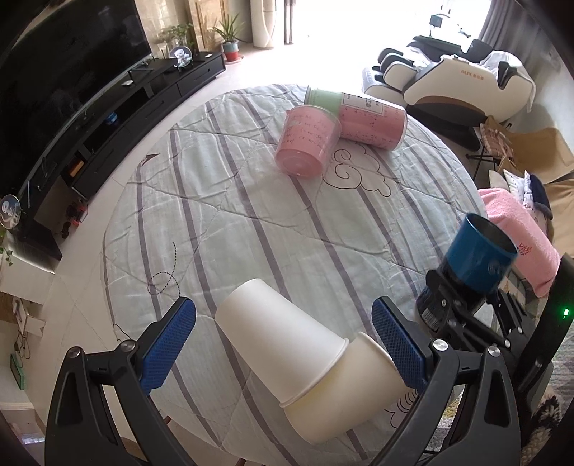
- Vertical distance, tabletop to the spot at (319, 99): 6 cm
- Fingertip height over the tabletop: 7 cm
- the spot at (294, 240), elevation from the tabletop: 0 cm
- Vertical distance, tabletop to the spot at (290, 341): 6 cm
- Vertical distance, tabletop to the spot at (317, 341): 6 cm
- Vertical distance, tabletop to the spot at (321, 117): 5 cm
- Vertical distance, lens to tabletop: 21 cm
